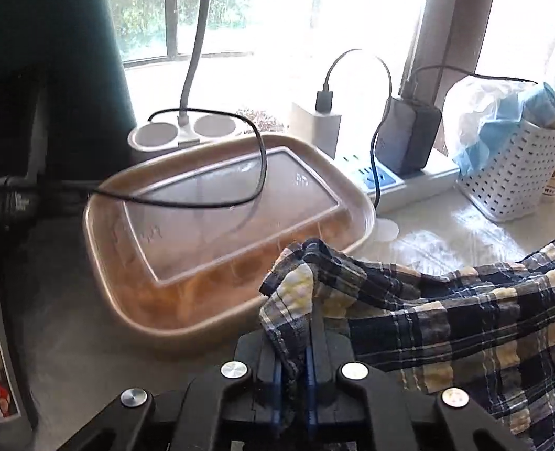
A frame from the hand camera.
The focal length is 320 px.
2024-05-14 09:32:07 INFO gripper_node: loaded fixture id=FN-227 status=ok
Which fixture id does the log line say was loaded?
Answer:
FN-227
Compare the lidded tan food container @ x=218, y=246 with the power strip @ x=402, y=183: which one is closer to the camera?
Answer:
the lidded tan food container
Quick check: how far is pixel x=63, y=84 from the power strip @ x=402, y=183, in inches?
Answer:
approx. 10.9 inches
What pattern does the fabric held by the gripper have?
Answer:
It has a plaid pattern of dark navy and cream or tan.
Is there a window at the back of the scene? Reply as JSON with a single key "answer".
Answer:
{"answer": "yes"}
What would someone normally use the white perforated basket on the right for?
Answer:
Holding or storing small items
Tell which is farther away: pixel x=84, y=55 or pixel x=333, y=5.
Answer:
pixel x=333, y=5
